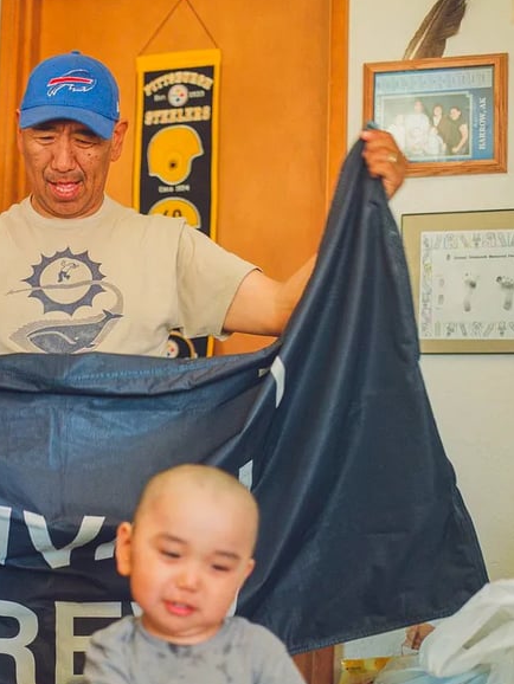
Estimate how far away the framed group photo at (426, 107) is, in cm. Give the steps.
Opposite edges: (362, 116), (507, 116)
True size ≈ 34.5 cm
Size in the image = 507 - 362 = 145 px
Focal length ≈ 990 px
Depth = focal length × true size / size in the image = 990 × 34.5 / 145 = 235.6 cm
